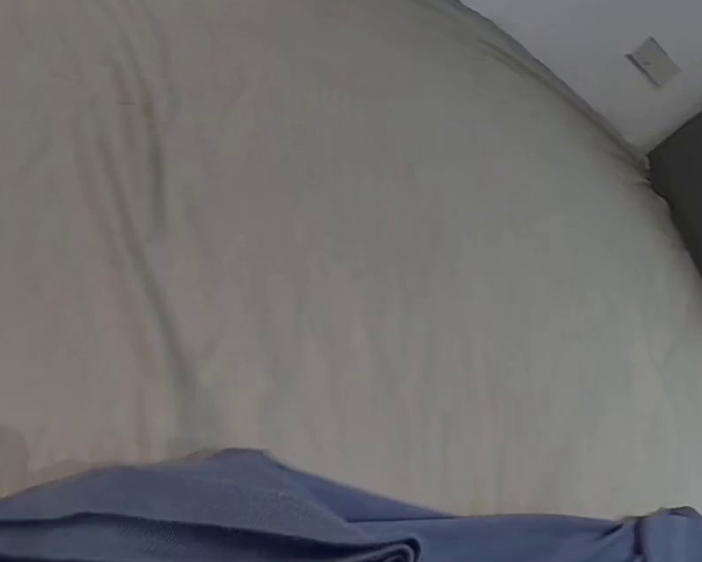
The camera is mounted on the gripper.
Point <243, 323> has a depth from the camera of 28.6 cm.
In camera coordinates, point <373, 3> has a depth of 76.3 cm.
Measured from the camera, the closer of point <273, 366> and point <656, 33> is point <273, 366>.
Along the camera's viewing axis, point <633, 451> is 44.9 cm out.
The camera is separated from point <414, 519> by 25.9 cm.
Point <373, 3> lies at a distance from point <633, 451> of about 76.5 cm.
